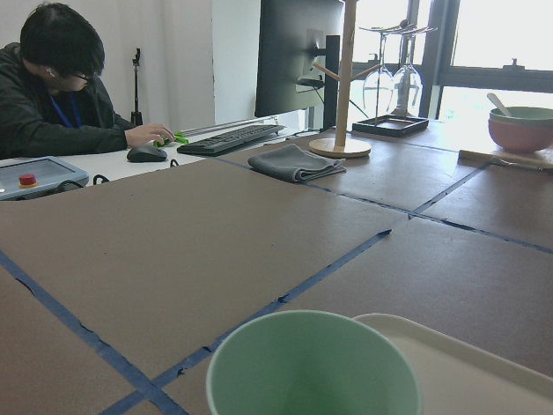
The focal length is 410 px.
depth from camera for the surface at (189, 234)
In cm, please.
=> 46.1 centimeters
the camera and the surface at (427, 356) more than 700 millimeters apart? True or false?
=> false
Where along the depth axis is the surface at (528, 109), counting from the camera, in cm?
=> 85.0 centimeters
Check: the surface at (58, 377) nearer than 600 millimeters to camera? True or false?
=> true
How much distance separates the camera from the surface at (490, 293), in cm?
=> 36.3 centimeters
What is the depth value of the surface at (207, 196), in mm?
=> 579 millimeters
